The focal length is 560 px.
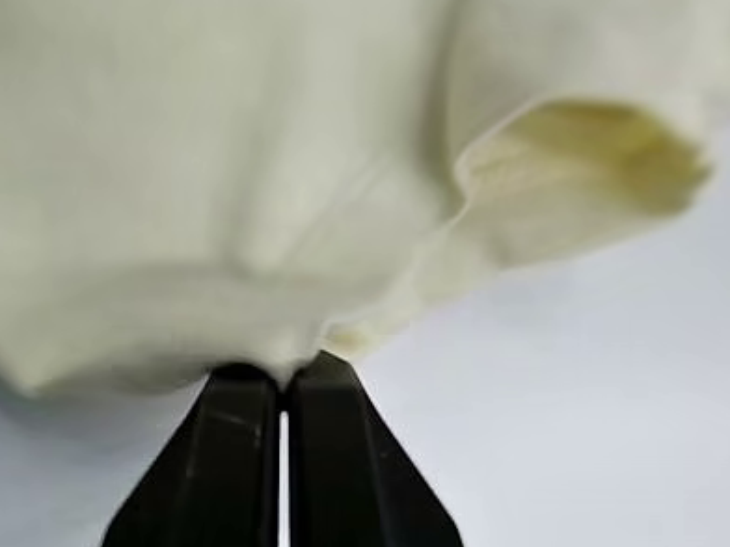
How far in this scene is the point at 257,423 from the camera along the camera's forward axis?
0.224ft

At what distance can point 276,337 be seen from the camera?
9.0 cm

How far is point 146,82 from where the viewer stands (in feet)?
0.365

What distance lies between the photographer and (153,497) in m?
0.058

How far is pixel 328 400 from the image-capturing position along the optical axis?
7.3cm

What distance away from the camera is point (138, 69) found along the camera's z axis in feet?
0.365

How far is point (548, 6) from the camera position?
0.139 metres

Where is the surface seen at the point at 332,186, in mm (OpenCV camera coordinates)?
(-7, -17, 114)

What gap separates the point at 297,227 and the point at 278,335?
26 mm

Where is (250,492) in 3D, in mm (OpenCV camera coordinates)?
(-13, 24, 60)

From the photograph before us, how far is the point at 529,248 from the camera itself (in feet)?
0.425

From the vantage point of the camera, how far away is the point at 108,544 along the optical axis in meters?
0.055

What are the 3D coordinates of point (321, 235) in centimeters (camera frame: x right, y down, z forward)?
(-0.9, -0.7, 11.1)
